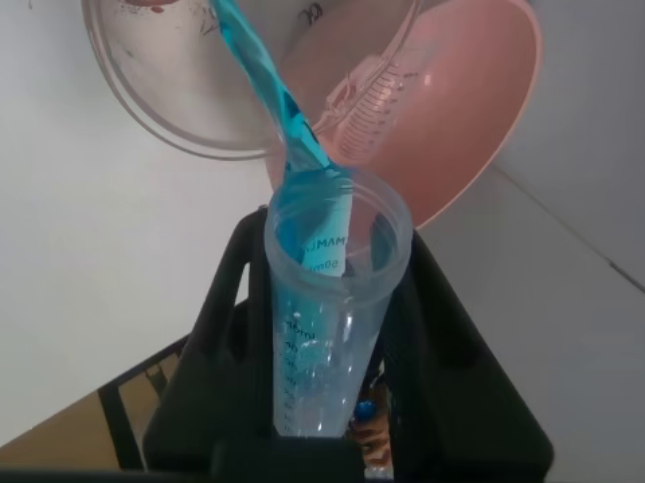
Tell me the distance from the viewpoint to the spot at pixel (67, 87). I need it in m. About 0.176 metres.
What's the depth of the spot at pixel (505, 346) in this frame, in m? About 0.424 metres.
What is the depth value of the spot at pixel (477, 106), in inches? About 10.2 inches.
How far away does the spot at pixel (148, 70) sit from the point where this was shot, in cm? About 19.0 centimetres.
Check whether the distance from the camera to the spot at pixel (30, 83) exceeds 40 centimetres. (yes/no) No.
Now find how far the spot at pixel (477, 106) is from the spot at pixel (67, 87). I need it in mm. About 213 millimetres.
